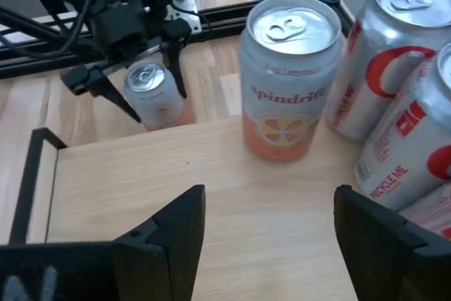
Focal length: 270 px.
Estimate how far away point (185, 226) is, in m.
0.075
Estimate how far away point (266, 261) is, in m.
0.207
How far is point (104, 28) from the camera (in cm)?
31.7
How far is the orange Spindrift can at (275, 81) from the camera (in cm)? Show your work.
True size: about 5.7 cm
Endpoints: (240, 81), (332, 81)
Apparent size = 332 - 240 = 92 px
Distance = focal length * true size / apparent size = 270 * 5.7 / 92 = 16.7 cm
